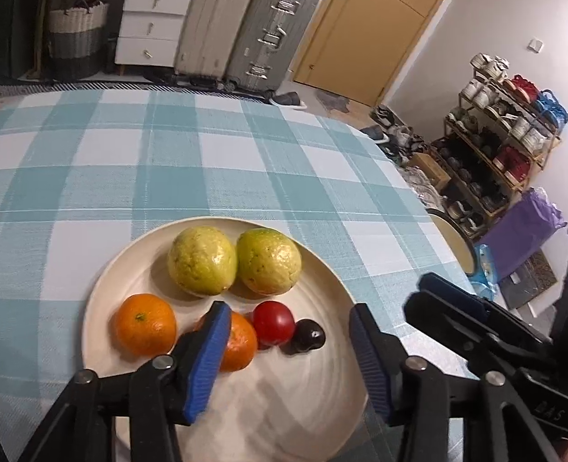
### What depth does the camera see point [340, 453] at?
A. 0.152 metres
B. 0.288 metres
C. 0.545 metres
A. 0.152 metres

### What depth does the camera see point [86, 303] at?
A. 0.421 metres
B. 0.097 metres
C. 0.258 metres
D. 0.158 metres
D. 0.158 metres

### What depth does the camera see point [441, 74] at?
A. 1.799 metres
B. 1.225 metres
A. 1.799 metres

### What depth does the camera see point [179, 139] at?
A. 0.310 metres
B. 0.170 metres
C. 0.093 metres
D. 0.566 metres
A. 0.310 metres

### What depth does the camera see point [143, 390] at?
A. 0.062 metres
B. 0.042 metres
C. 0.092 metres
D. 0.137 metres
A. 0.062 metres

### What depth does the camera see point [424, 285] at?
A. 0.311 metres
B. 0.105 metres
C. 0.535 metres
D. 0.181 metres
D. 0.181 metres

